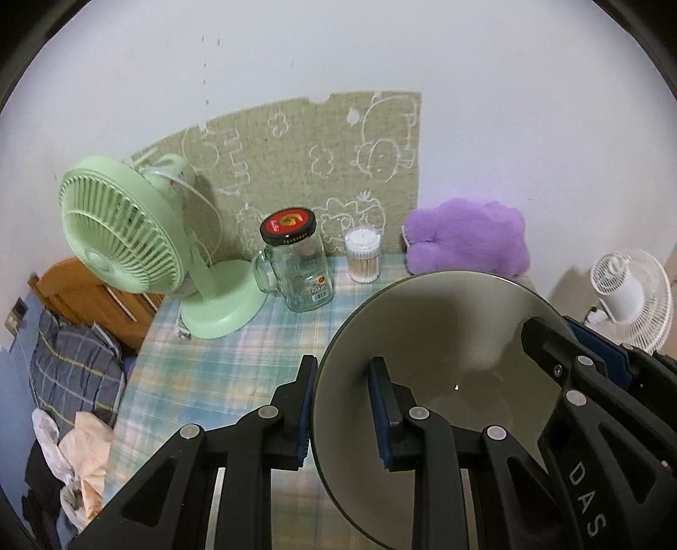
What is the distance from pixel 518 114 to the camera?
25.2 cm

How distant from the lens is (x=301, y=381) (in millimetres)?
98

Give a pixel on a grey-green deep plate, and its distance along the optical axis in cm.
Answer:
(444, 339), 13.5 cm

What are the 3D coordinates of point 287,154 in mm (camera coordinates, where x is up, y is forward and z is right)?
(206, 338, -79)

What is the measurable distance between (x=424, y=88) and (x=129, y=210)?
372 mm

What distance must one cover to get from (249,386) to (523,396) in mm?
306

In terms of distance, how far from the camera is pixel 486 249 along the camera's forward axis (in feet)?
1.11

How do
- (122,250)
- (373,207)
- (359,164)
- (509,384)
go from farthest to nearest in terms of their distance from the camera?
(373,207) > (359,164) > (122,250) > (509,384)

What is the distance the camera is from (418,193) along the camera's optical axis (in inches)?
14.97

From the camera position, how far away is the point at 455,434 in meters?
0.07

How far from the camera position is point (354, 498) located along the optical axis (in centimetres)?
8.0

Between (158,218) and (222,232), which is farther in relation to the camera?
(222,232)

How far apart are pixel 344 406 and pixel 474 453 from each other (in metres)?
0.06

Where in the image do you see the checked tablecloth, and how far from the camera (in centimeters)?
(220, 368), 33.2 centimeters

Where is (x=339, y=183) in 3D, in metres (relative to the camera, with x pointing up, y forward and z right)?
(0.171, 0.374, -0.003)

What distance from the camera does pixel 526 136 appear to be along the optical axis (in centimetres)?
27.5

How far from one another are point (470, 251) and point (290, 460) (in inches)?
14.47

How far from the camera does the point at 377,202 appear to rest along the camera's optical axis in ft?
1.30

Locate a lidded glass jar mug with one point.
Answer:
[300, 262]

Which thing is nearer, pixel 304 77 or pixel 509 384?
pixel 509 384

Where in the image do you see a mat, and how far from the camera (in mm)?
[304, 160], 346 mm

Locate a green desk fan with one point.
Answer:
[127,236]
